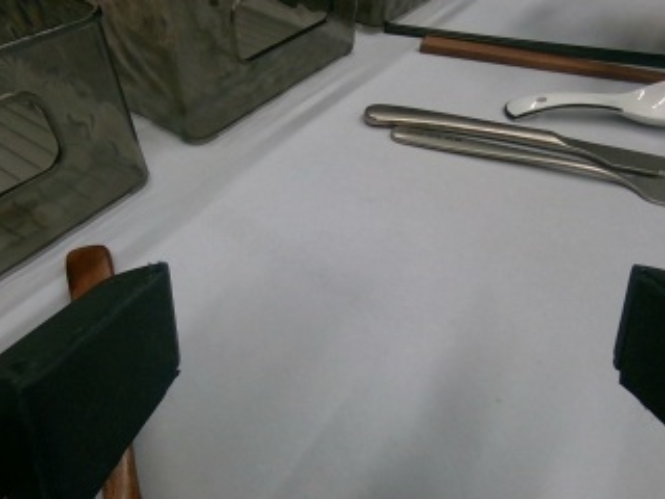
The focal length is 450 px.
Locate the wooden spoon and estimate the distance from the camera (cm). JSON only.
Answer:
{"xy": [88, 267], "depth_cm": 17.8}

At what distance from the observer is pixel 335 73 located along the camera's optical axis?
29.6 cm

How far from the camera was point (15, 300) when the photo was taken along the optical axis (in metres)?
0.173

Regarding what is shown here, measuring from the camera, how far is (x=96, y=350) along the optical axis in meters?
0.067

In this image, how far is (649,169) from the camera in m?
0.237

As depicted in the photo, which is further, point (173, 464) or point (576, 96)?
point (576, 96)

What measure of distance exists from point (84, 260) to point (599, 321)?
206 millimetres

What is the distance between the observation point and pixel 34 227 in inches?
7.15

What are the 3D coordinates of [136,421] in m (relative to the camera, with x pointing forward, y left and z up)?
(0.078, 0.033, -0.029)

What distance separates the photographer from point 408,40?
0.336 metres

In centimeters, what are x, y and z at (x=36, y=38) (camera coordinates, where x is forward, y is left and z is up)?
(15.0, 9.6, 6.8)

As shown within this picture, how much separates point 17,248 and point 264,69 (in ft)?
0.484

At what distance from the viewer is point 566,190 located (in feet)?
0.753

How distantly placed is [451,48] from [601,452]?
275mm

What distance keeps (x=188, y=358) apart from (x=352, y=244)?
0.268 ft

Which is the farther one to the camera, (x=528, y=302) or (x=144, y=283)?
(x=528, y=302)

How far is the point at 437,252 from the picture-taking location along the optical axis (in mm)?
199

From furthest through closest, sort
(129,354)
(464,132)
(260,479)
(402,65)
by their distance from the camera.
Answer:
(402,65)
(464,132)
(260,479)
(129,354)
